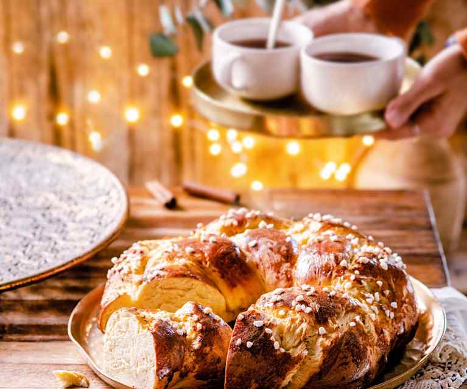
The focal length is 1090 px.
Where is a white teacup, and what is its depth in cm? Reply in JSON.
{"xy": [352, 76], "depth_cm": 100.1}
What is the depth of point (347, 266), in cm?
80.0
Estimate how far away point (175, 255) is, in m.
0.819
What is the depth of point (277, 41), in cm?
109.2
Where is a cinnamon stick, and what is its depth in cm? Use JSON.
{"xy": [212, 193], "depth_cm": 109.9}
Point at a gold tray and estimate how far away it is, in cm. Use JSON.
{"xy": [282, 111], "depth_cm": 103.2}
